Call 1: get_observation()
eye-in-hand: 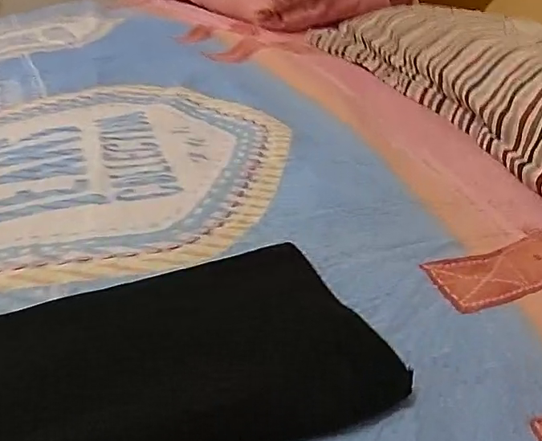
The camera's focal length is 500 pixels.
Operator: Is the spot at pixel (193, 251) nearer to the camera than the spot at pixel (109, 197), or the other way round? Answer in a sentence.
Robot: Checking the spot at pixel (109, 197) against the spot at pixel (193, 251), the one with less depth is the spot at pixel (193, 251).
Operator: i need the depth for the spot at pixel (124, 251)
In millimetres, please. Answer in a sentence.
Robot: The z-distance from the camera to the spot at pixel (124, 251) is 283 millimeters.
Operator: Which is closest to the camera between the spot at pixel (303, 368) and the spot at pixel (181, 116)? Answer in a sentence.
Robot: In the depth comparison of the spot at pixel (303, 368) and the spot at pixel (181, 116), the closer one is the spot at pixel (303, 368).
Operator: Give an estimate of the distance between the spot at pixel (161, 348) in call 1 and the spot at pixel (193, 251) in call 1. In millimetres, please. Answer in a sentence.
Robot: The actual distance between the spot at pixel (161, 348) in call 1 and the spot at pixel (193, 251) in call 1 is close to 81 millimeters.
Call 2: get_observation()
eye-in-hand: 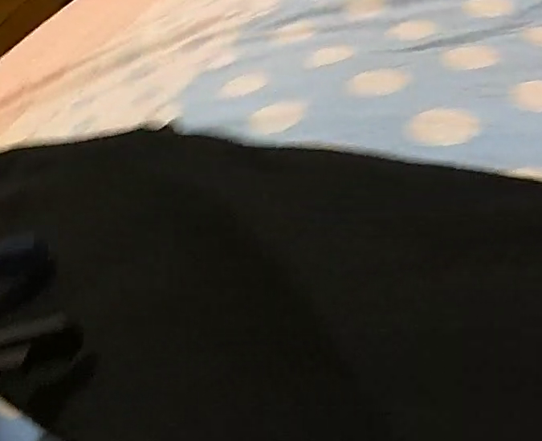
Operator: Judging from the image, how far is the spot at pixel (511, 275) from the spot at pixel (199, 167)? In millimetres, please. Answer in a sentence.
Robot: Taking depth into account, the spot at pixel (511, 275) and the spot at pixel (199, 167) are 148 millimeters apart.
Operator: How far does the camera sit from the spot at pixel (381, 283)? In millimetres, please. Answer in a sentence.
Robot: The spot at pixel (381, 283) sits 156 millimeters from the camera.
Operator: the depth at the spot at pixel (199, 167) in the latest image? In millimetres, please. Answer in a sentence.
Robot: The range from the camera to the spot at pixel (199, 167) in the latest image is 233 millimeters.
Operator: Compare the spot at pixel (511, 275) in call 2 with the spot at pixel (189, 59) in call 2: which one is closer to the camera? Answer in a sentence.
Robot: Of the spot at pixel (511, 275) in call 2 and the spot at pixel (189, 59) in call 2, the camera is closer to the spot at pixel (511, 275) in call 2.
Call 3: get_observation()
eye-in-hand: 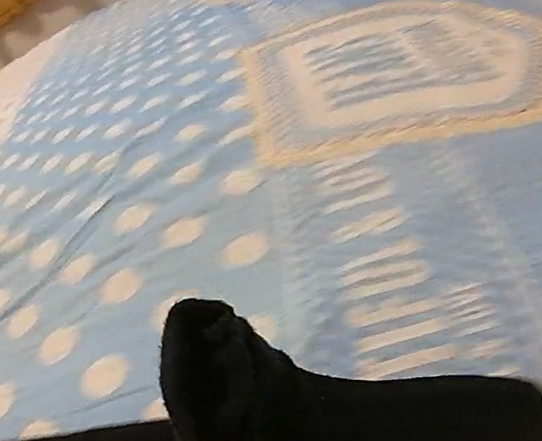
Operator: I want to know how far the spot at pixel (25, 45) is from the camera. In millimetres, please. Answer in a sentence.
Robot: As far as I can tell, the spot at pixel (25, 45) is 2012 millimeters from the camera.
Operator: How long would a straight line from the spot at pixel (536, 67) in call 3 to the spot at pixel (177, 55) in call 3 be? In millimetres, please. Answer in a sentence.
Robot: From the spot at pixel (536, 67) in call 3 to the spot at pixel (177, 55) in call 3 it is 458 millimeters.
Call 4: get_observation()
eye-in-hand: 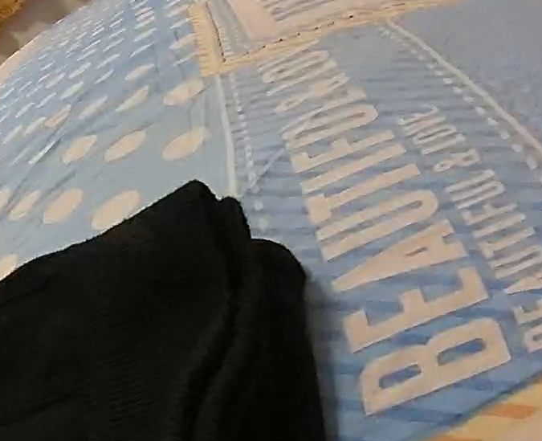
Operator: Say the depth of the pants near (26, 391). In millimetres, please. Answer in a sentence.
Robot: The pants near (26, 391) sit 138 millimeters from the camera.
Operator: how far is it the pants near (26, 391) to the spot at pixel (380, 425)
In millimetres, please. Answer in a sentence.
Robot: The distance separating the pants near (26, 391) and the spot at pixel (380, 425) is roughly 110 millimeters.
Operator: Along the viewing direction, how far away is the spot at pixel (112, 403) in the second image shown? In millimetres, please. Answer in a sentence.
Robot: In camera coordinates, the spot at pixel (112, 403) in the second image shown has a depth of 157 millimeters.
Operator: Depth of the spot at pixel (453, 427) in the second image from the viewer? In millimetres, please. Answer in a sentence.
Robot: The camera is separated from the spot at pixel (453, 427) in the second image by 115 millimeters.
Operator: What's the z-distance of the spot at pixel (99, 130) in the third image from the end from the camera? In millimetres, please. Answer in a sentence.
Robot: The distance between the camera and the spot at pixel (99, 130) in the third image from the end comes out to 328 millimeters.
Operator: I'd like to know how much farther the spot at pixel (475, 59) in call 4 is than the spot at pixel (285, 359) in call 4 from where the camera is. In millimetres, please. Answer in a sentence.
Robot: The extra depth of the spot at pixel (475, 59) in call 4 over the spot at pixel (285, 359) in call 4 is 110 millimeters.
